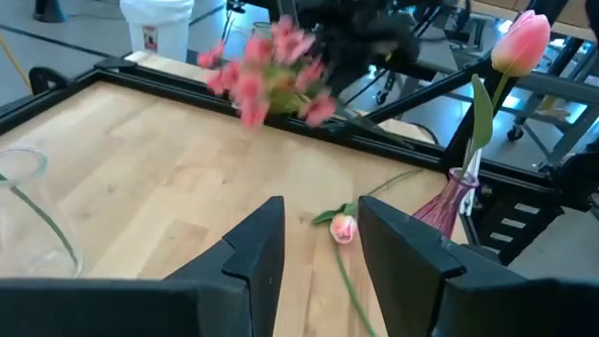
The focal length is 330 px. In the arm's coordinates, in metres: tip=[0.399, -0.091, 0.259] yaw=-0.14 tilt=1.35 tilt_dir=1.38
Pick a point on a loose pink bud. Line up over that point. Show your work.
Loose pink bud: at (342, 229)
Spot straight below the gripper: below the picture
Gap right in the picture: about 0.118 m
Gap up in the picture: about 0.251 m
Picture right, in the arm's axes = (cos(yaw), sin(yaw)) = (cos(-0.14), sin(-0.14)) = (0.990, -0.140)
Picture up, in the arm's axes = (-sin(yaw), cos(yaw)) = (0.140, 0.990)
Move = gap right * picture right + gap up * picture up = 0.118 * (0.990, -0.140) + 0.251 * (0.140, 0.990) = (0.152, 0.232) m
Target = tip + move = (0.399, -0.091) + (0.152, 0.232) = (0.551, 0.141) m
Distance to move = sqrt(0.152^2 + 0.232^2) = 0.277 m
Lined up before moving (within 0.02 m)? 0.277 >= 0.02, so no
